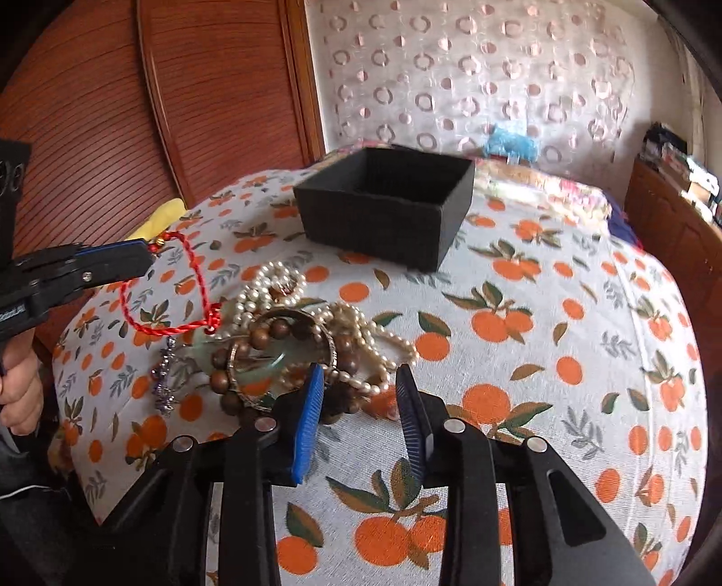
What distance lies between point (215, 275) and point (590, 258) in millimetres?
364

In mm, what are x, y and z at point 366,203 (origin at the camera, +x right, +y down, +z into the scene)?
(5, -72, 190)

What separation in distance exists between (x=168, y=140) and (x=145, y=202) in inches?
8.37

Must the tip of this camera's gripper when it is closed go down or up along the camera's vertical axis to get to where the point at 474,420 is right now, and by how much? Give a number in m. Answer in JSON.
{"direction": "down", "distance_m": 0.024}

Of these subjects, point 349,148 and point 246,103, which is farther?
point 349,148

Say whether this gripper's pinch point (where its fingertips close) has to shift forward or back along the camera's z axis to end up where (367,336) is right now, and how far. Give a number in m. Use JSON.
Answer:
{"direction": "forward", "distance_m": 0.037}

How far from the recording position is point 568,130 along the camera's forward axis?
1.172 meters

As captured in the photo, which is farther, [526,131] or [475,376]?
[526,131]

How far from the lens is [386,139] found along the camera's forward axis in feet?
6.251

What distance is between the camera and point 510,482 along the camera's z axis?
0.061 metres

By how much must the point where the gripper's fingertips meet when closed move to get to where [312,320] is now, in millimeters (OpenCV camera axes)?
(-27, -27, 26)

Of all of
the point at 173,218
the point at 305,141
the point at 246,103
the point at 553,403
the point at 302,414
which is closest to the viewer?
the point at 302,414

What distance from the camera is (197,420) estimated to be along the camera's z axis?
0.459 feet

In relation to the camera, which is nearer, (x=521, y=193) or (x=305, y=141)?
(x=521, y=193)

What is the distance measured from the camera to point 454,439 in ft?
0.232

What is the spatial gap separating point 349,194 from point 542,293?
164mm

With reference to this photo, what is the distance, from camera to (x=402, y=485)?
11.0 centimetres

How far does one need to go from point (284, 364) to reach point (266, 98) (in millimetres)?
1224

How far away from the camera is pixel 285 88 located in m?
0.956

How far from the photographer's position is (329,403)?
0.132m

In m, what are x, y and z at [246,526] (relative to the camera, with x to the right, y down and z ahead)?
(-0.024, 0.047, 0.041)

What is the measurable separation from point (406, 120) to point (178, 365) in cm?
215.4

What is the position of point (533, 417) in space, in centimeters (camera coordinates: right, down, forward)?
(9.5, 6.2, 12.1)

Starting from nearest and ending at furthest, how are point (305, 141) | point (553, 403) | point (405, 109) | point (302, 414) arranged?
point (302, 414)
point (553, 403)
point (305, 141)
point (405, 109)

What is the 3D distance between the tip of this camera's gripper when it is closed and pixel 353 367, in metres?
0.018

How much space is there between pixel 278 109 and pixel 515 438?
4.448 feet

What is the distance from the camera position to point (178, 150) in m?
0.666
